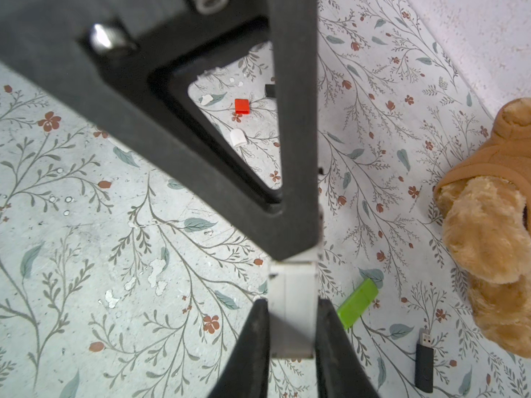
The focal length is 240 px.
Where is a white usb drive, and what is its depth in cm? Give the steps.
Location: (291, 283)
Endpoints: (268, 292), (318, 296)
Size in the image = √((318 − 268)² + (296 − 292)²) = 50 px
True size ≈ 1.8 cm
Depth = focal length × true size ÷ size in the image = 240 × 1.8 ÷ 50 = 8.6 cm
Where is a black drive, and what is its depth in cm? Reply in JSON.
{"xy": [423, 358], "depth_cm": 26.6}
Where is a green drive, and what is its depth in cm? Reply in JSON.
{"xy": [358, 304], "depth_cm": 26.3}
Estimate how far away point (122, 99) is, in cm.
4.9
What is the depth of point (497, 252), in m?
0.202
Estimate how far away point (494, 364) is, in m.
0.294
